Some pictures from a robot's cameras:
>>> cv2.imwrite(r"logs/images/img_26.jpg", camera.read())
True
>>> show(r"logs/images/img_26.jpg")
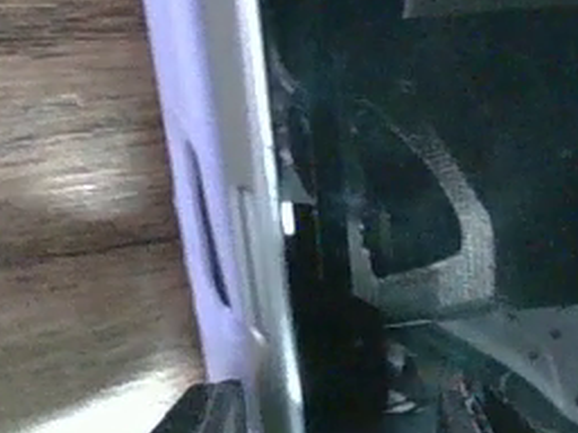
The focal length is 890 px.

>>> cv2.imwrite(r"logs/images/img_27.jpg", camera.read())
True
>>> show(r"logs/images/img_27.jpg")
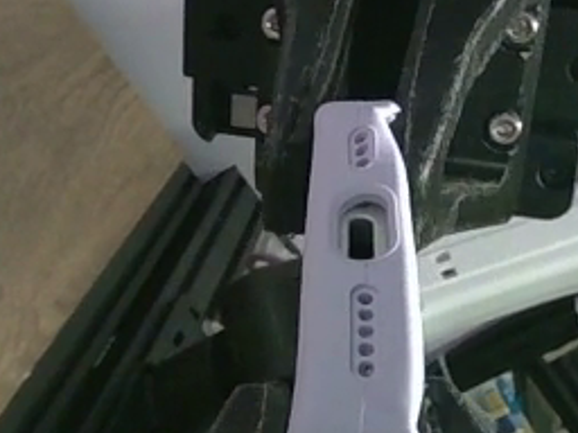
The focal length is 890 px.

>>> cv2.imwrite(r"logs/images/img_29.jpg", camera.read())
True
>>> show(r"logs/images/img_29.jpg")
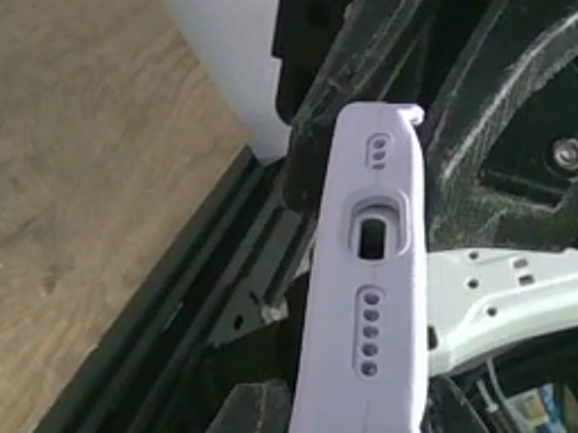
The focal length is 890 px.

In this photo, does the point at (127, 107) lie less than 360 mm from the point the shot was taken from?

No

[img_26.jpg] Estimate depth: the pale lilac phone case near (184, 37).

86 mm

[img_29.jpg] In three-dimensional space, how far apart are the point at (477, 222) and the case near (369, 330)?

67 mm

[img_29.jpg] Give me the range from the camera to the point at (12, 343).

464 mm

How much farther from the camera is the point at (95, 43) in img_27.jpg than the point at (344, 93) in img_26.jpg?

665 mm

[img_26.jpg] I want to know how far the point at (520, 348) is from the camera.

106 mm

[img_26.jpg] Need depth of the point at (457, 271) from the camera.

98 mm

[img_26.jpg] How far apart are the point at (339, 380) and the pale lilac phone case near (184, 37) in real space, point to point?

39 mm

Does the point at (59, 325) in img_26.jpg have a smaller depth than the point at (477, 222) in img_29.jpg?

Yes

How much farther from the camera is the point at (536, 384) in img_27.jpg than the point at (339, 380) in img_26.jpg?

1242 mm

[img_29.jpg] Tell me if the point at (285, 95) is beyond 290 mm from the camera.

No

